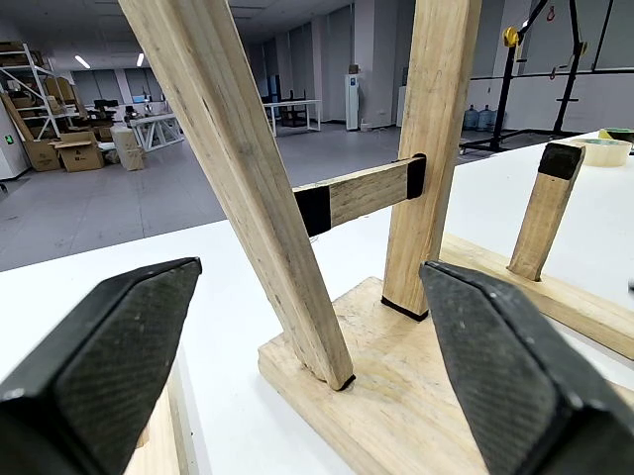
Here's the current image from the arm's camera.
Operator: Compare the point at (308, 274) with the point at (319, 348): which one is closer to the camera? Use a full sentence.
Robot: In the depth comparison of the point at (308, 274) and the point at (319, 348), the closer one is the point at (308, 274).
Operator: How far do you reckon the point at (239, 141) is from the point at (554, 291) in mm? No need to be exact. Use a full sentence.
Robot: Measured point to point, the point at (239, 141) and the point at (554, 291) are 291 mm apart.
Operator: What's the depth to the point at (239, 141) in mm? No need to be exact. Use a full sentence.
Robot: The camera sees the point at (239, 141) at a depth of 102 mm.
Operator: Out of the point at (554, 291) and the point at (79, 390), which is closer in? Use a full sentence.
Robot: Of the point at (554, 291) and the point at (79, 390), the camera is closer to the point at (79, 390).
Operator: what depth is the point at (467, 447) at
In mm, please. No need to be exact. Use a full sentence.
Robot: The picture puts the point at (467, 447) at a depth of 149 mm.
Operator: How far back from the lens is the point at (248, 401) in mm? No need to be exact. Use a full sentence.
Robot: From the lens, the point at (248, 401) is about 205 mm away.
